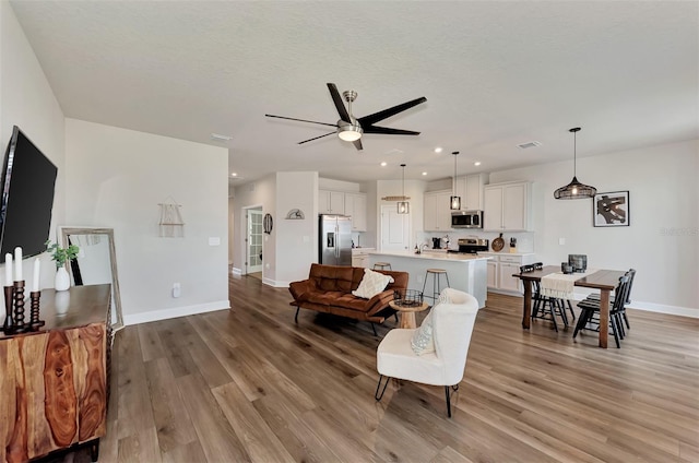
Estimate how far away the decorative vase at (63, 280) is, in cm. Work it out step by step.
Opposite edges: (62, 266), (62, 291)
True span ≈ 22.2 cm
Span in the image = 291 - 266 = 25 px
Focal length ≈ 300 px
Depth = focal length × true span / span in the image = 300 × 22.2 / 25 = 266.4 cm
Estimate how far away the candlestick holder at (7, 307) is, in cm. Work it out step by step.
Opposite edges: (10, 285), (6, 335)
True span ≈ 26.4 cm
Span in the image = √((10 - 6)² + (335 - 285)²) = 50 px
Depth = focal length × true span / span in the image = 300 × 26.4 / 50 = 158.4 cm
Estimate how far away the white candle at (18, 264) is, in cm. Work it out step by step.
Opposite edges: (18, 246), (18, 281)
True span ≈ 19.2 cm
Span in the image = 281 - 246 = 35 px
Depth = focal length × true span / span in the image = 300 × 19.2 / 35 = 164.6 cm
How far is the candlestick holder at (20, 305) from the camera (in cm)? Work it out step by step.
Opposite edges: (19, 280), (19, 329)
True span ≈ 26.7 cm
Span in the image = 329 - 280 = 49 px
Depth = focal length × true span / span in the image = 300 × 26.7 / 49 = 163.5 cm
